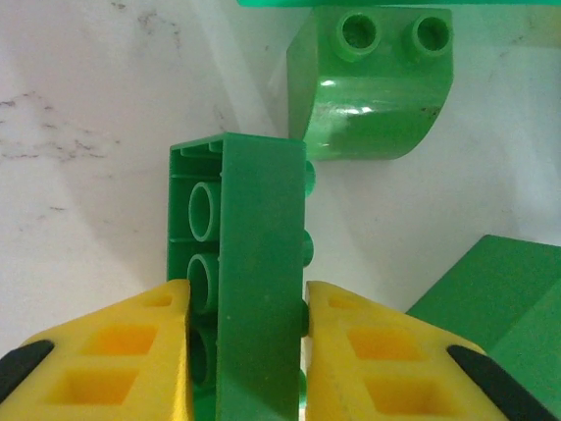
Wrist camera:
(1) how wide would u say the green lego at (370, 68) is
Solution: Looks like 40 mm.
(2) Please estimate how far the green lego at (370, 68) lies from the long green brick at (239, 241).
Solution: Just about 45 mm.
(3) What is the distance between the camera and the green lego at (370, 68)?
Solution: Looks like 80 mm.
